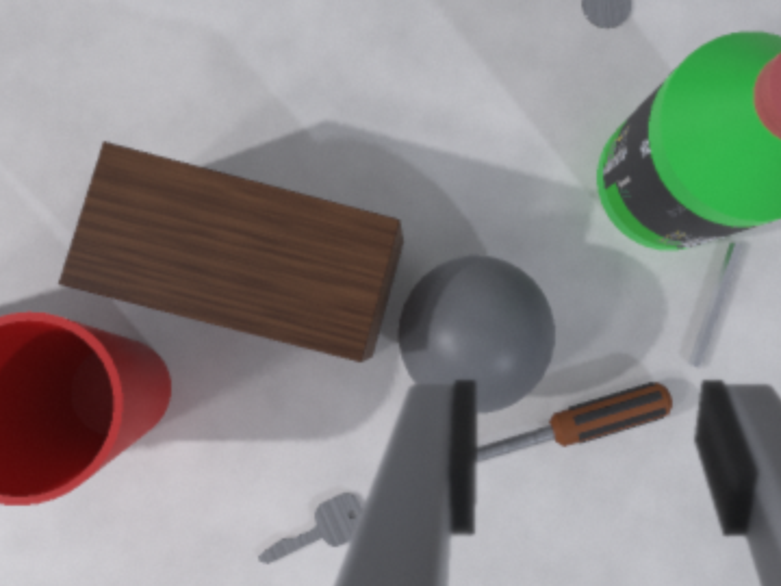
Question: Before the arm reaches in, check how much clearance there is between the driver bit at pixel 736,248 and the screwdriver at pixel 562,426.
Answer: 1.7 cm

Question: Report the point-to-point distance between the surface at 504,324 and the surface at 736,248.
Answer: 13.7 cm

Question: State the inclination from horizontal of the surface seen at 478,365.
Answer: 22°

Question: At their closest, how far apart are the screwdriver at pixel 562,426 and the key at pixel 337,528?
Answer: 3.5 cm

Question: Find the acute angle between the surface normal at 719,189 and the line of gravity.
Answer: 56°

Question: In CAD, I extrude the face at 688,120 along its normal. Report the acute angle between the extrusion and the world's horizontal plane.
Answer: 34°

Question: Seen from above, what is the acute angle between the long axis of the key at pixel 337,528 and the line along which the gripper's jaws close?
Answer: 25°

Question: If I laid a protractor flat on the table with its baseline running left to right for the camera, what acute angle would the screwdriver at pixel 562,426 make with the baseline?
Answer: 16°

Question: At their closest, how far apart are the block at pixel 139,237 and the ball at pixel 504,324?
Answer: 0.8 cm

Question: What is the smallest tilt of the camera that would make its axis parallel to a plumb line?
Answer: 3°

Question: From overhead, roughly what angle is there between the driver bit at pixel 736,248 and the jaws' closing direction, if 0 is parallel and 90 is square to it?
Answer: 69°

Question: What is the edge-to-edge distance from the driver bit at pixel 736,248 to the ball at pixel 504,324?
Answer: 7.4 cm

